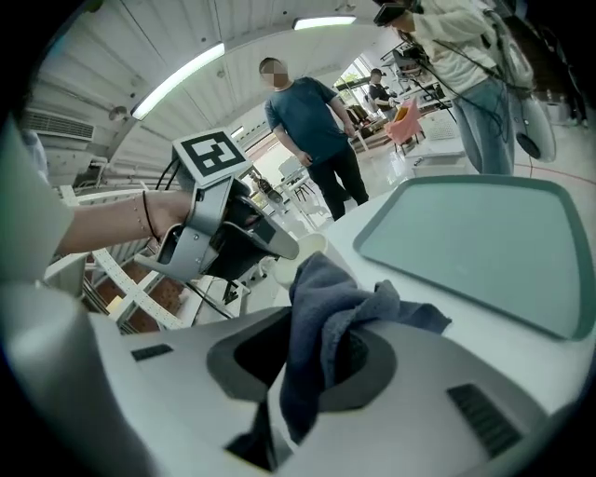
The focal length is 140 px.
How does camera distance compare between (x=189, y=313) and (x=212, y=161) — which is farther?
(x=189, y=313)

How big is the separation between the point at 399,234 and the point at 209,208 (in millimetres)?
263

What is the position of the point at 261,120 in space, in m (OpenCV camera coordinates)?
(-1.231, -3.465, 3.418)

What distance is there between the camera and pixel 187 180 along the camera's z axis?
0.337 ft

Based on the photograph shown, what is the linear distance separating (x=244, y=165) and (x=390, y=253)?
0.228 meters

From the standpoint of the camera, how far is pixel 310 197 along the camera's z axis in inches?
134.48

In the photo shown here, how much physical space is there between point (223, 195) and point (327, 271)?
0.360 ft

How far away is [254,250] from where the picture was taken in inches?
6.38

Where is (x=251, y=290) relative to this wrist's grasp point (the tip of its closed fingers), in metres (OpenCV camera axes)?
(-0.675, 0.669, 1.668)

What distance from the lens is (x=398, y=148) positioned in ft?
7.311

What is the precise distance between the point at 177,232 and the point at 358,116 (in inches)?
248.67

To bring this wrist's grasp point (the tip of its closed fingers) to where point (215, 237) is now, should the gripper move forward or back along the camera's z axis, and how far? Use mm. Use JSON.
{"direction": "forward", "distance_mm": 27}

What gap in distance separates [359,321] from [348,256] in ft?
0.631

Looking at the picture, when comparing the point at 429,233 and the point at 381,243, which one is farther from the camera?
the point at 381,243

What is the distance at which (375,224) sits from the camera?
0.845 ft

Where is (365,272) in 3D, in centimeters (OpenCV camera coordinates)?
(9.5, 5.4, 19.9)

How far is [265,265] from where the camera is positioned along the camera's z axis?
200.6 cm

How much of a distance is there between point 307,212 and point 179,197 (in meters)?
2.661

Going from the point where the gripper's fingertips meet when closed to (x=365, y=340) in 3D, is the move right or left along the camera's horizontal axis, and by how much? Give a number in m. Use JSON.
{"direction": "right", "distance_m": 0.036}

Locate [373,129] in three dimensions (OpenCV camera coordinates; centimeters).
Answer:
(243.8, -368.3, 382.1)

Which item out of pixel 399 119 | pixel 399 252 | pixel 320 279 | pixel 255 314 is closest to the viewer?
pixel 255 314

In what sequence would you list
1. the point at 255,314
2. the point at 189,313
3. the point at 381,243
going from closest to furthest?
the point at 255,314, the point at 381,243, the point at 189,313

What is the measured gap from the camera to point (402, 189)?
0.915ft

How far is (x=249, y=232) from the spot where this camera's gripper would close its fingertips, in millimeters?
82

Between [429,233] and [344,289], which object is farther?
[429,233]

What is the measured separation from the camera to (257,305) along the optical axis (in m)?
1.459

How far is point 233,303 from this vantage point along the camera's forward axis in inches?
55.96
